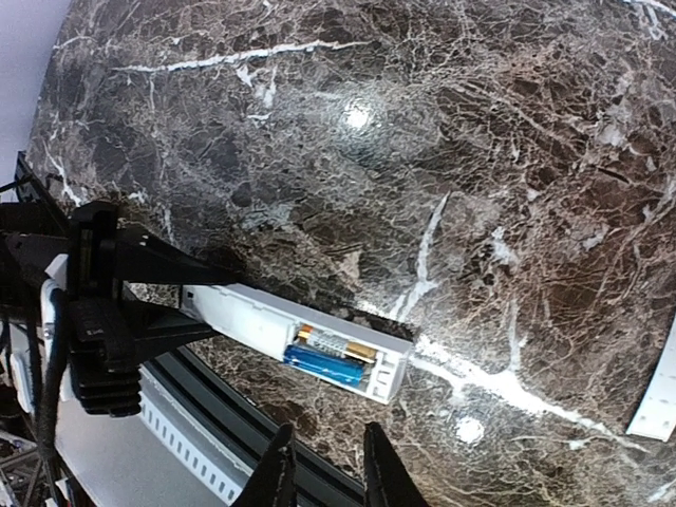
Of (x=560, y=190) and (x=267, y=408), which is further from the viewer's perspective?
(x=267, y=408)

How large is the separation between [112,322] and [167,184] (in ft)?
0.544

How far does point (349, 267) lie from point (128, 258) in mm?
118

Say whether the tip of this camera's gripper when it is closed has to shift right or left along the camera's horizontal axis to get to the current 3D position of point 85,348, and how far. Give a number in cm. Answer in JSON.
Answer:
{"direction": "left", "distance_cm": 8.6}

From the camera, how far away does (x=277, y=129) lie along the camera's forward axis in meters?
0.209

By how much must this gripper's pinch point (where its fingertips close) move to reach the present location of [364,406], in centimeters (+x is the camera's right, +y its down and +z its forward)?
(2.1, 3.6, 10.4)

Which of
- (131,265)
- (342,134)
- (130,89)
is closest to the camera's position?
(131,265)

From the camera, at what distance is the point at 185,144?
24.6 centimetres

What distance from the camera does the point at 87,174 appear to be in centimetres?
32.3

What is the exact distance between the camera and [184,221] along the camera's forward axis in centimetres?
25.1

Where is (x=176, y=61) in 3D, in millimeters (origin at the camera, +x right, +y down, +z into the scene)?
(-123, -156, 248)

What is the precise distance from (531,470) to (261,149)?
249 mm

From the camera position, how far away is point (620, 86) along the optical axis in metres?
0.122

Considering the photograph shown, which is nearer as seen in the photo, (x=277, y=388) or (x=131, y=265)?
(x=131, y=265)

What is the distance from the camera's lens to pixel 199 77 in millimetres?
237

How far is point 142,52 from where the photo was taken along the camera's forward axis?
0.886 feet

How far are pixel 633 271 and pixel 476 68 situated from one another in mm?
126

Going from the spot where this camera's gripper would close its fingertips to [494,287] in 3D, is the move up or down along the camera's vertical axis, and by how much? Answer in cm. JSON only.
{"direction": "up", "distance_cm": 3.6}

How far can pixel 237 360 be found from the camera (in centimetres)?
23.9

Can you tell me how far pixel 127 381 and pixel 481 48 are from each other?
215 millimetres

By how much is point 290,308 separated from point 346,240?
49 millimetres

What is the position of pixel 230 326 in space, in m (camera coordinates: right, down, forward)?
(-0.058, 0.043, 0.207)

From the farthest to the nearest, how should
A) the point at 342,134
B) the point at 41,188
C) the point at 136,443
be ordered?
the point at 41,188, the point at 136,443, the point at 342,134

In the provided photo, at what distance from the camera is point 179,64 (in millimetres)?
247

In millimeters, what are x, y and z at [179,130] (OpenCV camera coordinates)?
(-114, -94, 249)

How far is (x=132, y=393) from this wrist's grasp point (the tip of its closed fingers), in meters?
0.073

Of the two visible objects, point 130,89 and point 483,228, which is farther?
point 130,89
